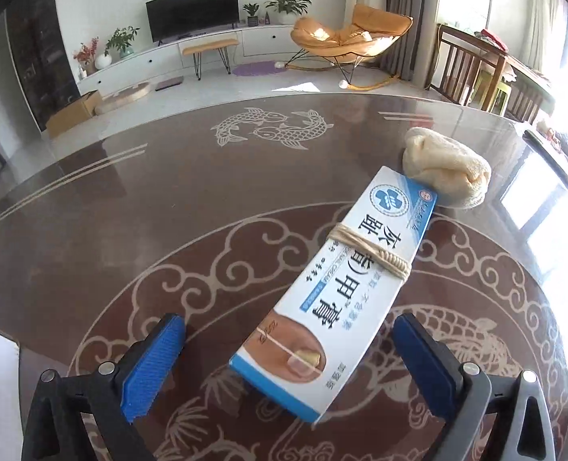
I'm trying to figure out if the surface at x=198, y=235 or the surface at x=241, y=111 is closer to the camera. Which?
=> the surface at x=198, y=235
What distance separates the surface at x=315, y=123 from the camera?
=> 225mm
In terms of distance to the camera, which is greater: the surface at x=324, y=403 or the surface at x=377, y=91?
=> the surface at x=377, y=91
Say whether the surface at x=323, y=223 is located less than 80mm from the camera that shot this. Reply YES or NO.
=> NO
How far away from the viewer does the surface at x=214, y=245 sit?
=> 141mm
